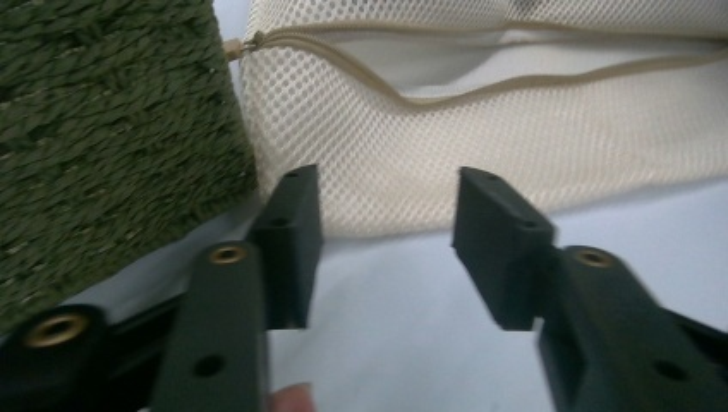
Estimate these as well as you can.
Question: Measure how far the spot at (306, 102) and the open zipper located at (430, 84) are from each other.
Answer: About 82 millimetres.

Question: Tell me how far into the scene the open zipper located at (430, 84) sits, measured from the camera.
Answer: About 198 millimetres.

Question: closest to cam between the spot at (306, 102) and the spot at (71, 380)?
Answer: The spot at (71, 380).

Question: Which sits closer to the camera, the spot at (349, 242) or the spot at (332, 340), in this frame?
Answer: The spot at (332, 340).

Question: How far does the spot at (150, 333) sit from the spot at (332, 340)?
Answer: About 77 millimetres.

